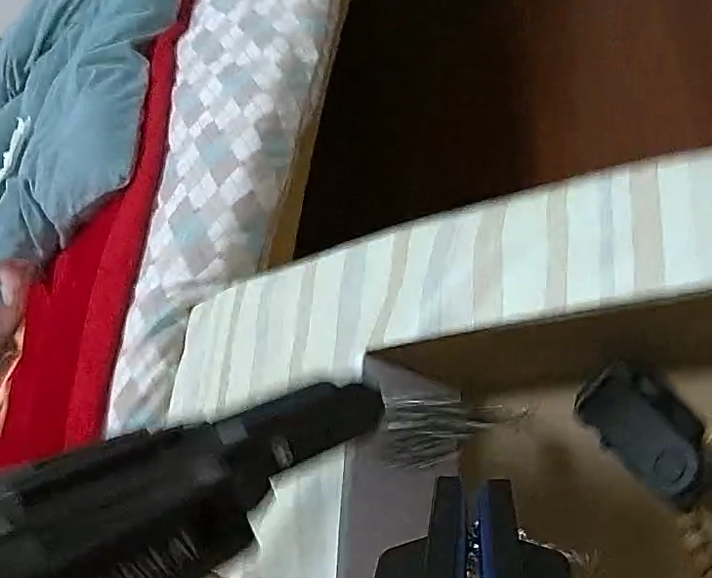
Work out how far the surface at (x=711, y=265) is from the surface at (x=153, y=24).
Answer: Roughly 28.5 inches
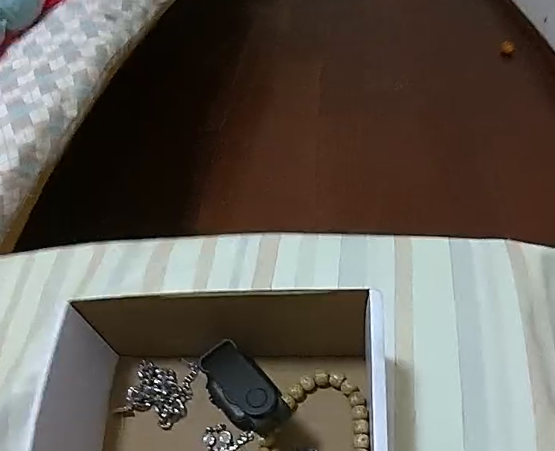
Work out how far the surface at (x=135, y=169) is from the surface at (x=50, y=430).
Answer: Roughly 40.5 inches
